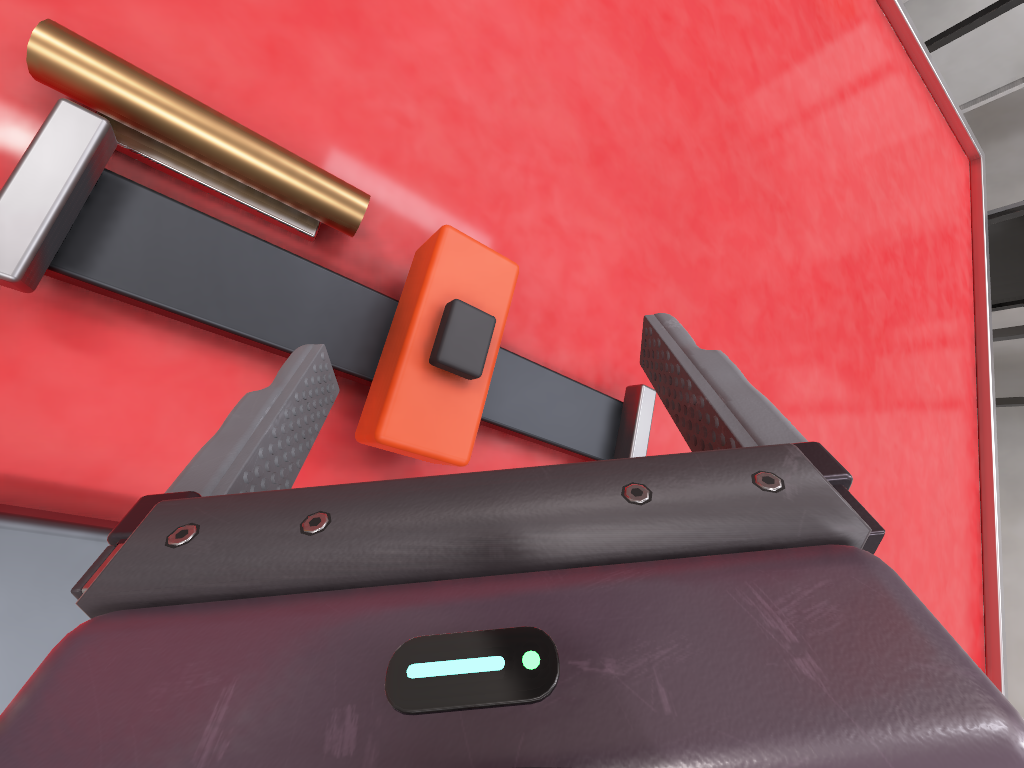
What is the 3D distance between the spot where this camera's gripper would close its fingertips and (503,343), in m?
0.22

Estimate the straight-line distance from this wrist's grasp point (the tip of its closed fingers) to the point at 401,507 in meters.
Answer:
0.10

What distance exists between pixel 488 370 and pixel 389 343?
65mm

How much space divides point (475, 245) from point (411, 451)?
0.438 feet

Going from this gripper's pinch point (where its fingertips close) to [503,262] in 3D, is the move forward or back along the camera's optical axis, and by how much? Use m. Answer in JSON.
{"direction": "forward", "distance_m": 0.133}

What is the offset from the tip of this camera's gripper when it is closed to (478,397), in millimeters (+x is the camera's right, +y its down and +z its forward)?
(-12, 19, 113)

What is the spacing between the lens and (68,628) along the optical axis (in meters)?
0.20

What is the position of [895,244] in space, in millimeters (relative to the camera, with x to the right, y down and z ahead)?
(756, -275, 893)

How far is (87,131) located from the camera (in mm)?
213

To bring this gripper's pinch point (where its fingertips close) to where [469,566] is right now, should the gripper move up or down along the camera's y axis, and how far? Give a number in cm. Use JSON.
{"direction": "down", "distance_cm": 3.6}

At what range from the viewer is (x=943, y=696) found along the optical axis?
0.04 m

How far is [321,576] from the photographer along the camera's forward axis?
0.06 m

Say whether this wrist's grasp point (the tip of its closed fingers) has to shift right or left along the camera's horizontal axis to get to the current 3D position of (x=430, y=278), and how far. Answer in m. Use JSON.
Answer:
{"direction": "left", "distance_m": 0.039}

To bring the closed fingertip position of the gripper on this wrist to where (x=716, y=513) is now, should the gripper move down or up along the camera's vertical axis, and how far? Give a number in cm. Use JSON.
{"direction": "down", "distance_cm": 3.0}

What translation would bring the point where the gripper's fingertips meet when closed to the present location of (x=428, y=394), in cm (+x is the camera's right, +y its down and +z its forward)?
(-3.9, 1.7, 9.6)

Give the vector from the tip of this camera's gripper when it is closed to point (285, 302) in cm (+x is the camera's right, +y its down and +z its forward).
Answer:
(-12.7, -3.8, 10.8)

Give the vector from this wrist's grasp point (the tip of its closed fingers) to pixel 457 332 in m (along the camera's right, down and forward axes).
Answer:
(-0.022, -0.018, 0.093)

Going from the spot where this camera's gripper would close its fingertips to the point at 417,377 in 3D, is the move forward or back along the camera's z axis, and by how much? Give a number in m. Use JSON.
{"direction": "forward", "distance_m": 0.093}

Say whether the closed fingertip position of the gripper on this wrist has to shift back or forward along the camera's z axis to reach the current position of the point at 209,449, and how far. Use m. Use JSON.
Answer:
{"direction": "back", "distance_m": 0.054}

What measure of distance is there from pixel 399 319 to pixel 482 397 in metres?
0.07
